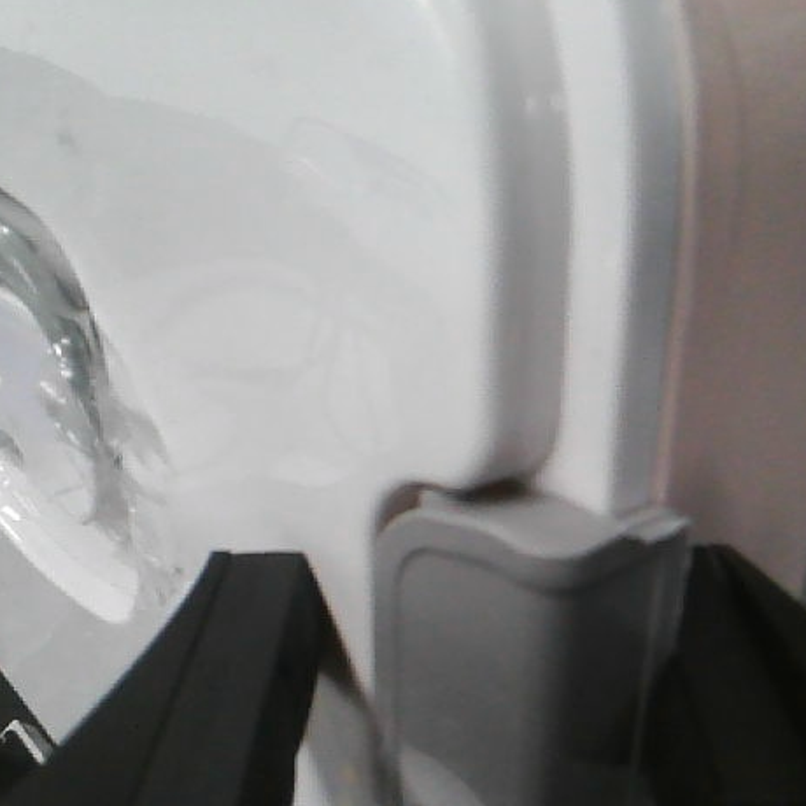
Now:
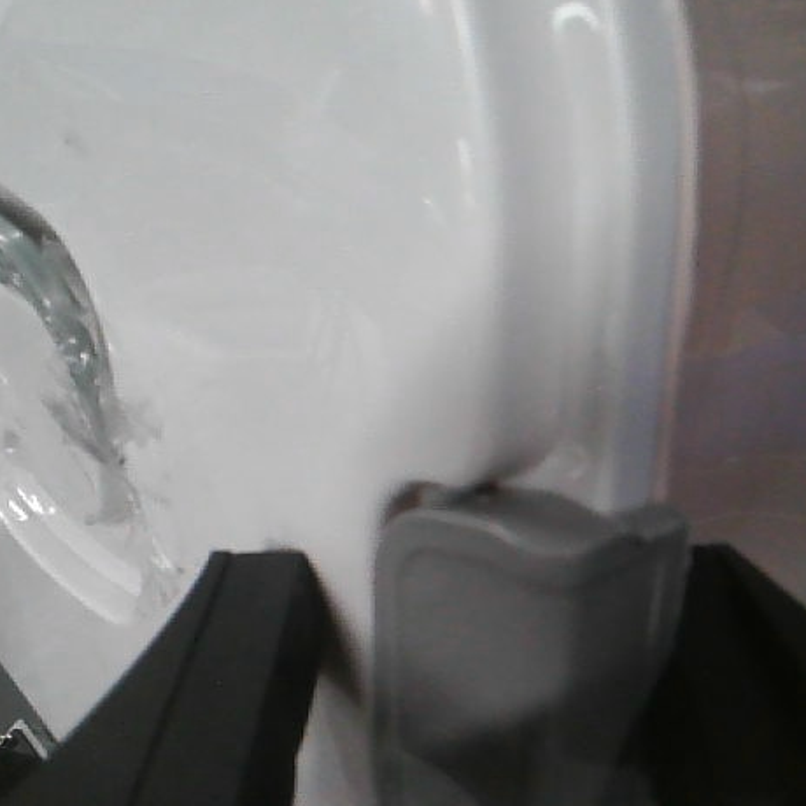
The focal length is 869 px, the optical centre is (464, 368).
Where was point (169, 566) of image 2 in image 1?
[166, 565]
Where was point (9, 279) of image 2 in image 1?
[2, 279]
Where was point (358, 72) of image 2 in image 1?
[361, 78]
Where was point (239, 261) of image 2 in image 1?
[239, 266]
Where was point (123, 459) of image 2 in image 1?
[119, 459]
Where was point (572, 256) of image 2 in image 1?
[576, 263]
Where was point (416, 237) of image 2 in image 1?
[419, 243]
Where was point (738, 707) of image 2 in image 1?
[742, 711]
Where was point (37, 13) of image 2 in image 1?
[34, 15]
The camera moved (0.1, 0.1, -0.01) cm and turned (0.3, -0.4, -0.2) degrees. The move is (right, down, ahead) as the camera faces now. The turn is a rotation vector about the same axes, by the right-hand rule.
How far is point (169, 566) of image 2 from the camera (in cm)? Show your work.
In image 1: (166, 565)
Lens distortion: small
Corrected for the turn = (166, 565) rotated by (-0.3, 0.4, 0.2) degrees = (172, 568)
Shift in x = 172 - 169 = 3 px, too small to triangulate
Depth ~ 14.9 cm
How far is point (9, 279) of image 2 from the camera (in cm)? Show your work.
In image 1: (2, 279)
Lens distortion: small
Corrected for the turn = (2, 279) rotated by (-0.3, 0.4, 0.2) degrees = (10, 282)
Shift in y = 282 - 279 = 3 px, too small to triangulate
Depth ~ 14.3 cm
